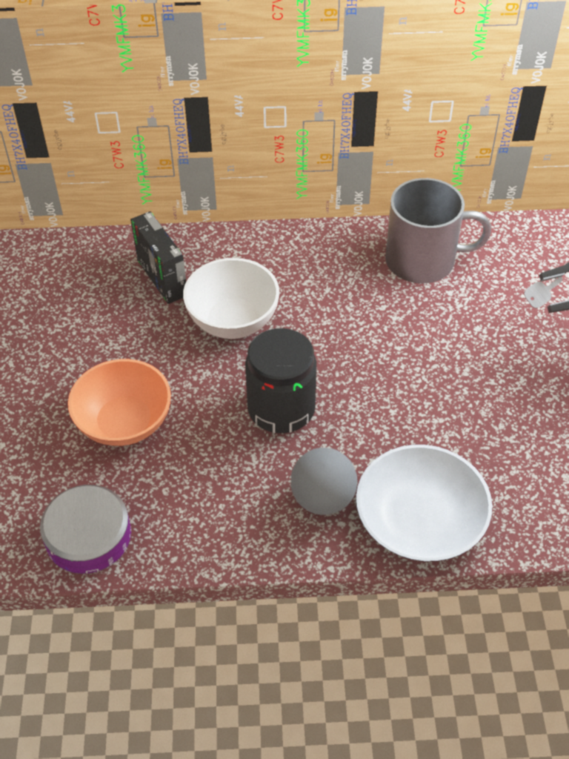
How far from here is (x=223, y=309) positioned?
120.9 cm

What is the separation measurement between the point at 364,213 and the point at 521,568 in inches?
29.97

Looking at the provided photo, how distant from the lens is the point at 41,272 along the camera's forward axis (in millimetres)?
1254

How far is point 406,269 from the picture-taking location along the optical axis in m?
1.228

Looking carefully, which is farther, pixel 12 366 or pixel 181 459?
pixel 12 366

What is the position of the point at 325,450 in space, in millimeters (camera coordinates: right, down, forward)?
(41, 70, 1015)

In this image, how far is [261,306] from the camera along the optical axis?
1204 millimetres

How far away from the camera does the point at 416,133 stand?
1492 mm

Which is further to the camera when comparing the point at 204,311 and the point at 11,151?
the point at 11,151

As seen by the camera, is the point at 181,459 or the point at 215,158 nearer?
the point at 181,459

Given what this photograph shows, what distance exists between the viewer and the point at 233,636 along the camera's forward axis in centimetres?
190.1

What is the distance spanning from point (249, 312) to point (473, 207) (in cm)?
56.1

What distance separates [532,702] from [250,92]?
115.5 cm

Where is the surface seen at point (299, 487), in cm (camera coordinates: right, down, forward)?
(1.5, 10.5, 100.4)

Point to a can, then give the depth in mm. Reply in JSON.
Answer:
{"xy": [86, 528], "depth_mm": 992}

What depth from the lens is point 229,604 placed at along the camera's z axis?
76.39 inches

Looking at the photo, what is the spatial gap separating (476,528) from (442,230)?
1.171 ft

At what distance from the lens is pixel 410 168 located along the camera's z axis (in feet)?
5.064

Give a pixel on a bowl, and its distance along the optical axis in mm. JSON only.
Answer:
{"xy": [231, 297], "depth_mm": 1219}
